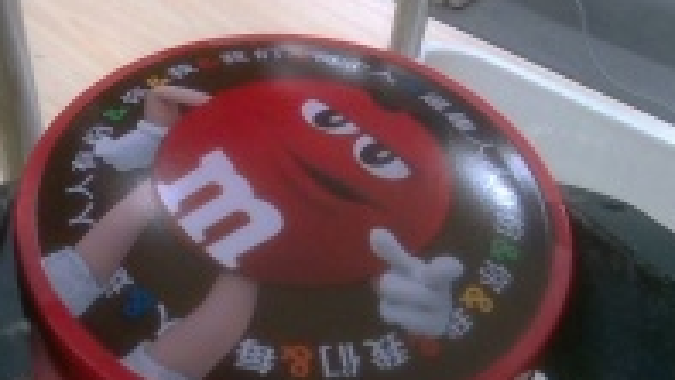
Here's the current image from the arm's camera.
Compute the depth of point x=97, y=94 in camera coordinates. Use inches.
=> around 3.8 inches
Which is farther away in this picture, the candy jar at x=292, y=282 or point x=669, y=131?
=> point x=669, y=131
distance from the red lid at x=292, y=220 to point x=669, y=131 in inches?
=> around 8.9 inches
Please report the distance between the lens and the red lid at x=292, y=220. Use inches.
=> around 3.3 inches
